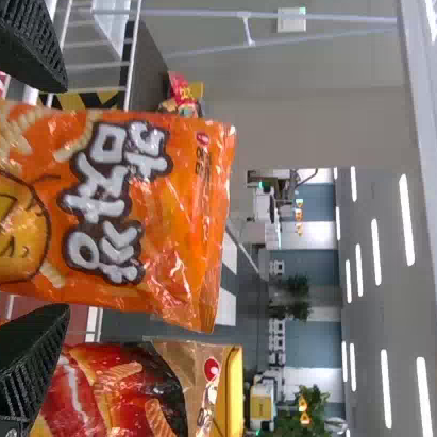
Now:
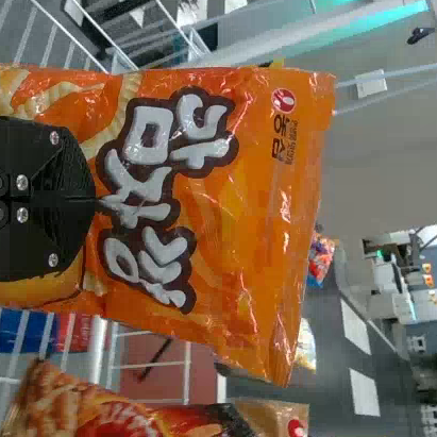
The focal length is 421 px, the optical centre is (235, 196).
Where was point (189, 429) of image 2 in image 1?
[110, 367]
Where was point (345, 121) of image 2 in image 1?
[259, 56]
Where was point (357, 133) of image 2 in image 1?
[269, 69]
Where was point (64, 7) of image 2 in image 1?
out of view
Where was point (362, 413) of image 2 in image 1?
[221, 323]
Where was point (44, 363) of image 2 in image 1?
out of view
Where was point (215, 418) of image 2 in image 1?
[134, 356]
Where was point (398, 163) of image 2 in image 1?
[301, 106]
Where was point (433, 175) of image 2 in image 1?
[328, 124]
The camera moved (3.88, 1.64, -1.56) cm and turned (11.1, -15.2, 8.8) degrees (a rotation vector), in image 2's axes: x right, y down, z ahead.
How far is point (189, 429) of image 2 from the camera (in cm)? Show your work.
In image 1: (110, 367)
Lens distortion: small
Corrected for the turn = (110, 367) rotated by (-11.1, 15.2, -8.8) degrees = (254, 473)
Shift in x = 254 - 189 = 65 px
Pixels from centre = 254 - 235 = 19 px
Depth = (focal length * move right - pixels from centre * move ahead) / shift = (421 * 3.88 - 19 * (-1.56)) / 65 = (1633.48 - (-29.64)) / 65 = 1663.12 / 65 = 25.6 cm
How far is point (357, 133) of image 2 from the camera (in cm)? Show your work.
In image 1: (269, 69)
Lens distortion: small
Corrected for the turn = (269, 69) rotated by (-11.1, 15.2, -8.8) degrees = (368, 138)
Shift in x = 368 - 357 = 11 px
Pixels from centre = 368 - 235 = 133 px
Depth = (focal length * move right - pixels from centre * move ahead) / shift = (421 * 3.88 - 133 * (-1.56)) / 11 = (1633.48 - (-207.48)) / 11 = 1840.96 / 11 = 167.4 cm
